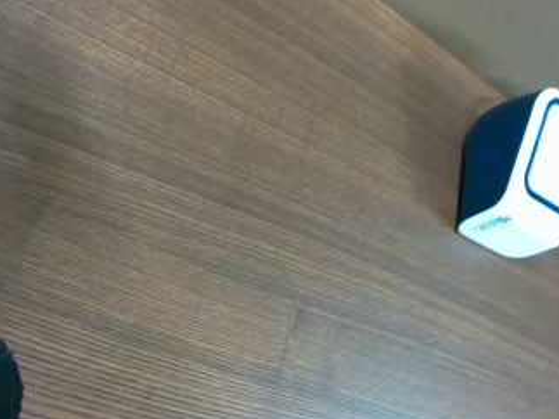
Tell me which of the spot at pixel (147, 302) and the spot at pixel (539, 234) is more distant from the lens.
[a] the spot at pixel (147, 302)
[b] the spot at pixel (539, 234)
[b] the spot at pixel (539, 234)
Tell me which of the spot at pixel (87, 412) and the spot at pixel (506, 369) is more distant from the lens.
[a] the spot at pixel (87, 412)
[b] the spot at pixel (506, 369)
[b] the spot at pixel (506, 369)
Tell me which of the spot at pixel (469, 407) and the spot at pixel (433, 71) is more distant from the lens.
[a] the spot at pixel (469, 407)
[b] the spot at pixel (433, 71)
[b] the spot at pixel (433, 71)
